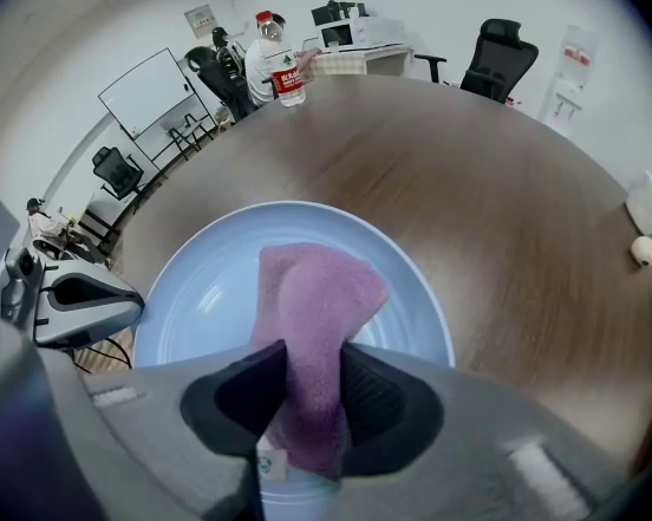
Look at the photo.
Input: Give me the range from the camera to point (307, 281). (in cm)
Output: 10.4
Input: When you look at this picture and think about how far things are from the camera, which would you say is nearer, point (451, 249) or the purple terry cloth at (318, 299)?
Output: purple terry cloth at (318, 299)
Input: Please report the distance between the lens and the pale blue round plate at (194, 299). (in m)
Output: 0.148
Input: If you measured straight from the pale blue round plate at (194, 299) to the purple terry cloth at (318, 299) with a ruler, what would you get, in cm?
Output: 13.4
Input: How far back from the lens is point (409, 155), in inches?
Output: 7.8
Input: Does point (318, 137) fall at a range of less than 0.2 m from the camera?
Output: no
